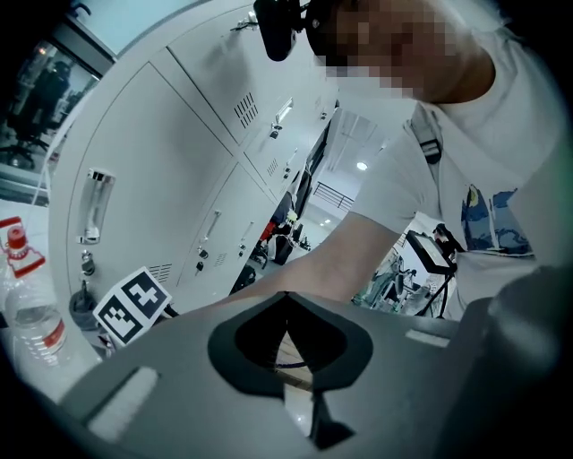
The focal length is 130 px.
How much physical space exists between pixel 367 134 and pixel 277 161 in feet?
17.793

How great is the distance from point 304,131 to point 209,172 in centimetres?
56.1

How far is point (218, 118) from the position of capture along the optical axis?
201 millimetres

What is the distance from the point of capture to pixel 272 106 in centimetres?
30.1

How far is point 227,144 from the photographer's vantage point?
0.857 feet

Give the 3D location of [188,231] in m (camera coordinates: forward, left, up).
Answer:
(0.287, 0.240, -0.010)

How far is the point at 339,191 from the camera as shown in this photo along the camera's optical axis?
6.609 meters

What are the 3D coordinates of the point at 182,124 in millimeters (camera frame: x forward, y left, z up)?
(152, 169, 167)

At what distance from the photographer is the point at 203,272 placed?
43.2 cm

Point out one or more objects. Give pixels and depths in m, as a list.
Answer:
- lockers [178,178]: 0.203 m

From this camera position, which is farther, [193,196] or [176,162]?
[193,196]

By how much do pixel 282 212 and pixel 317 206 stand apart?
590.8 cm

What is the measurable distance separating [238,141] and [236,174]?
0.302 ft

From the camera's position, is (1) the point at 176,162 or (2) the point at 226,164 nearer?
(1) the point at 176,162

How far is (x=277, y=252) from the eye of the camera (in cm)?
193.2

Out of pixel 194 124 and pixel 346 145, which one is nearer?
pixel 194 124

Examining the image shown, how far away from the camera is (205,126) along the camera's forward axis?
0.622ft

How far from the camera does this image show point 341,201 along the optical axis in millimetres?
6651
